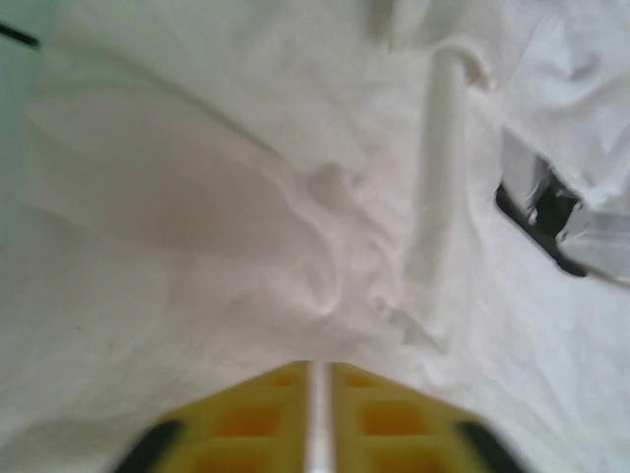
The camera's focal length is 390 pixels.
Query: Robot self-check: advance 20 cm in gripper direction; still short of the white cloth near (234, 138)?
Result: No
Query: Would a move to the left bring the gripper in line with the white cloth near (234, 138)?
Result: Yes
